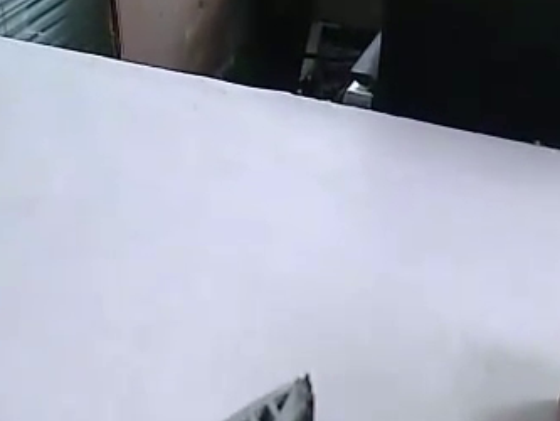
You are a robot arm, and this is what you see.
In this picture, how far from the camera is pixel (10, 128)? Tell me briefly.
Maybe 0.548 meters.

Estimate how far from the lens pixel (296, 175) is. Tell me briefly.
Its depth is about 0.518 meters.

From this vantage point, how far off is pixel (155, 115)? Tell me briefly.
Close to 0.572 meters.

which is deeper pixel (34, 110) or pixel (34, 391)
Tell me briefly.
That would be pixel (34, 110).

